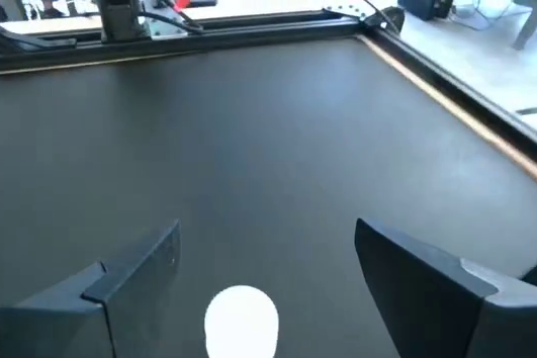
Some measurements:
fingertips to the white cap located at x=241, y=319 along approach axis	1.5 centimetres
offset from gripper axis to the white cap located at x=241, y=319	left: 1.3 centimetres and down: 4.9 centimetres
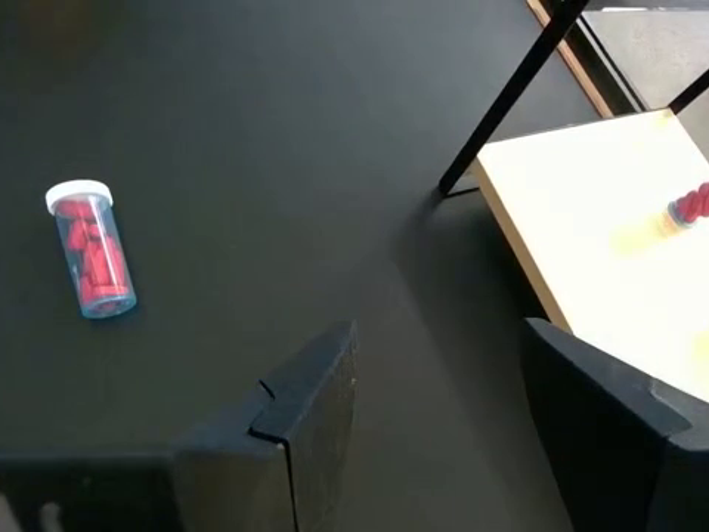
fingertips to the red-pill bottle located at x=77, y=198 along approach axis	12.3 centimetres
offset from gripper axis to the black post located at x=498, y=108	right: 3.8 centimetres and up: 4.4 centimetres
